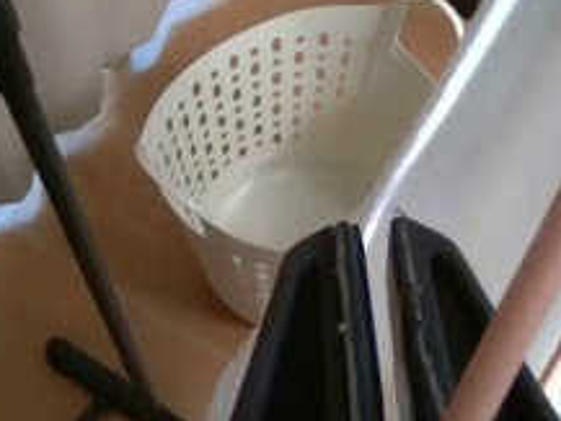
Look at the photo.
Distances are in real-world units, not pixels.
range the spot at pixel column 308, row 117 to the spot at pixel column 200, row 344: 0.39 m
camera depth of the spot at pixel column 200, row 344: 1.26 m
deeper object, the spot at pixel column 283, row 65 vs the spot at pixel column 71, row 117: the spot at pixel column 71, row 117
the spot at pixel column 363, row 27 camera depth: 1.19 m
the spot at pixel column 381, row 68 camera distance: 1.22 m
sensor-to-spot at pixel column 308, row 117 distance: 1.33 m
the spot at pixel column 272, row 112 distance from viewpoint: 1.30 m
